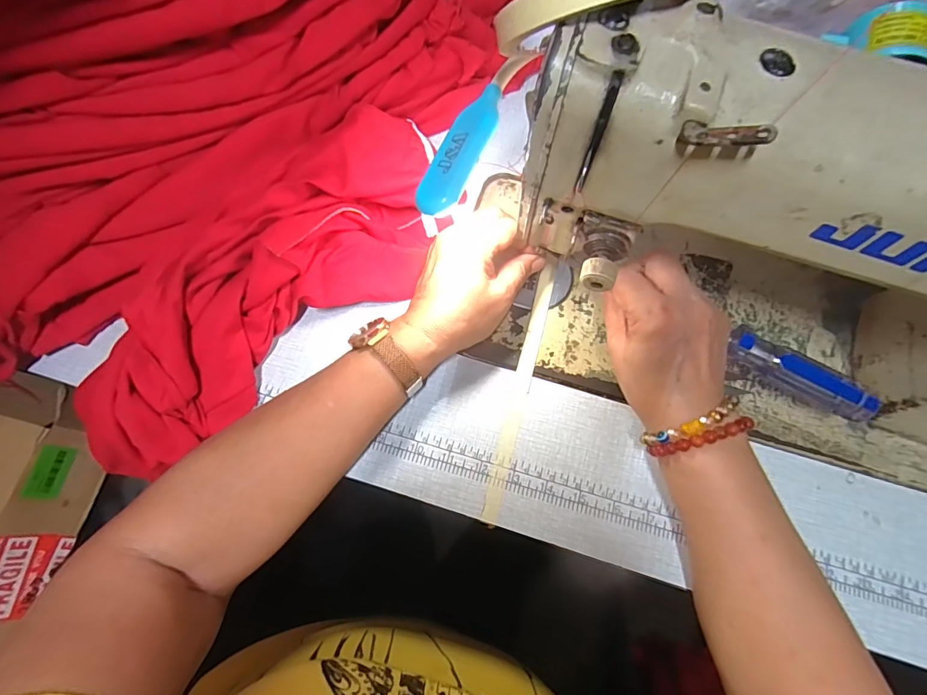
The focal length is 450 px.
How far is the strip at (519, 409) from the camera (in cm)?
36.0
